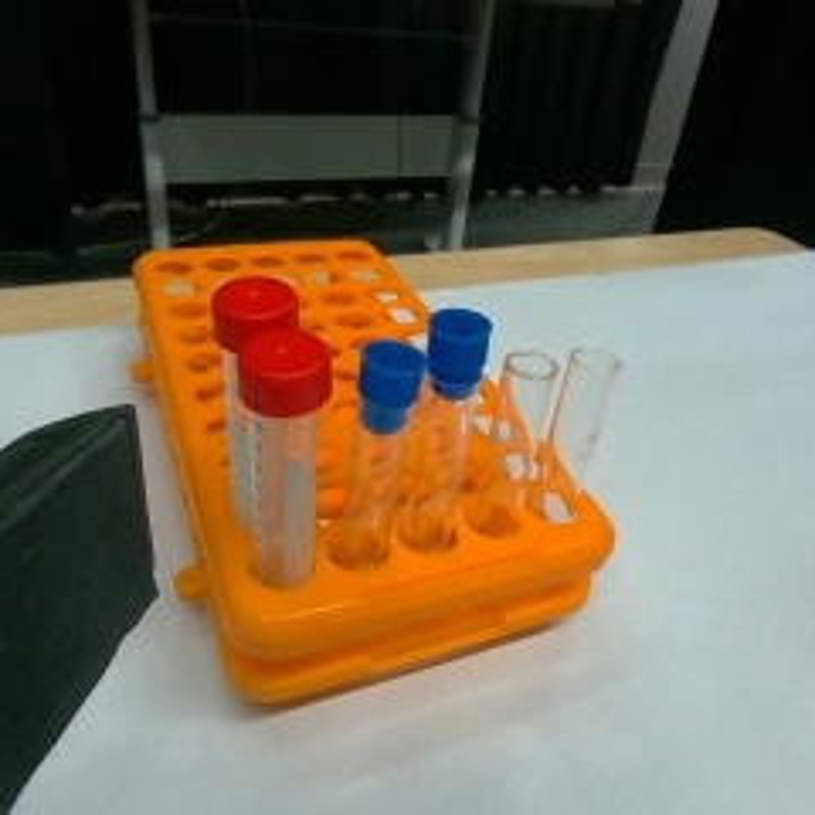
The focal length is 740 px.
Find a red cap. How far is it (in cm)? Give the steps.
Pixel: (286, 382)
Endpoints: (239, 373), (327, 373)
Apparent size = 327 - 239 = 88 px
True size ≈ 1.9 cm
Depth = focal length × true size / apparent size = 740 × 1.9 / 88 = 16.0 cm
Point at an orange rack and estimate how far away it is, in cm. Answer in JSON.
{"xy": [314, 636], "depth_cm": 19.8}
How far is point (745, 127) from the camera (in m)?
1.36
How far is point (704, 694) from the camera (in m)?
0.25
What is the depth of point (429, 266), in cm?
55.5
